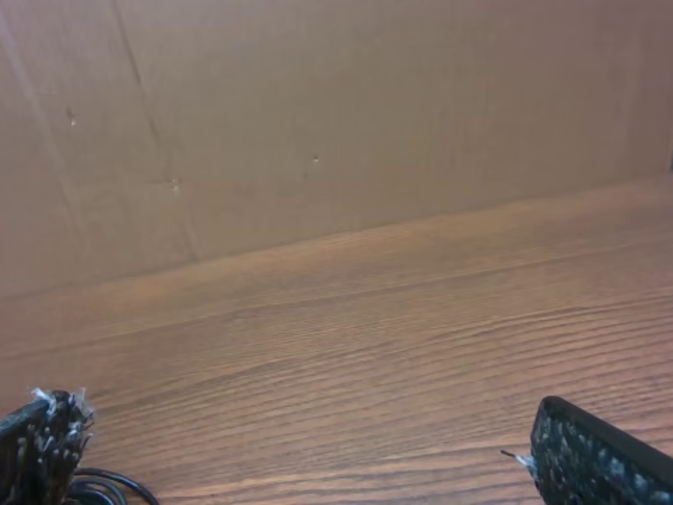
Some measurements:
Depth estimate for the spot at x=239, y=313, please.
Maybe 19.5 inches.
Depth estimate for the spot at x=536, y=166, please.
Maybe 24.4 inches.
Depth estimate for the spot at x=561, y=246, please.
Maybe 19.8 inches.
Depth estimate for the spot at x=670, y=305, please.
Maybe 15.2 inches.
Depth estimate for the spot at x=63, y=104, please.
Maybe 21.3 inches.
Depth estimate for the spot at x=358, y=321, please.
Maybe 17.4 inches.
